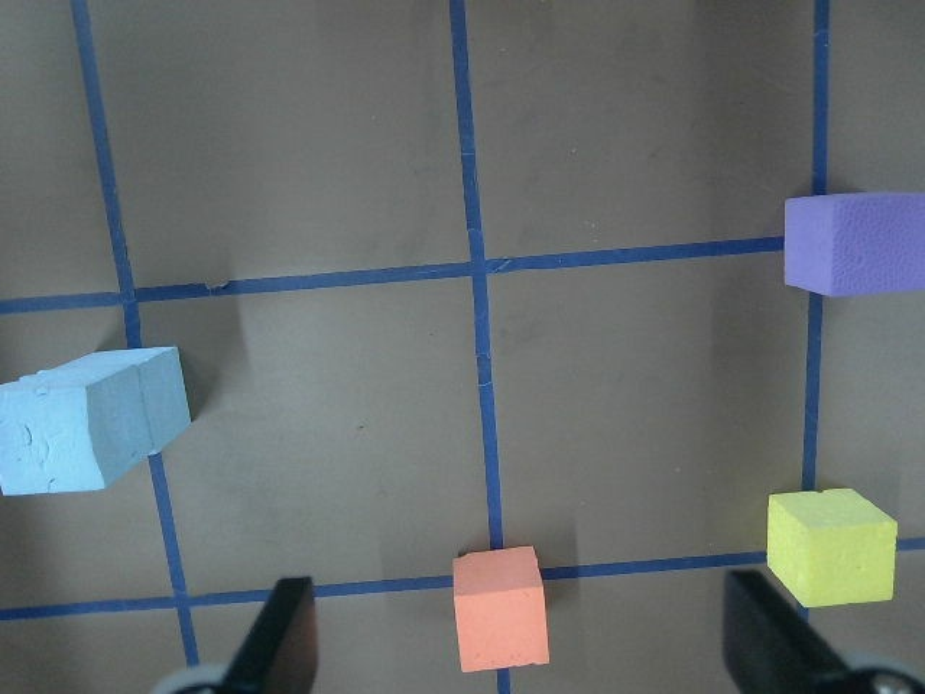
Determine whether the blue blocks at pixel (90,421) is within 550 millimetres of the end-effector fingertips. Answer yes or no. Yes.
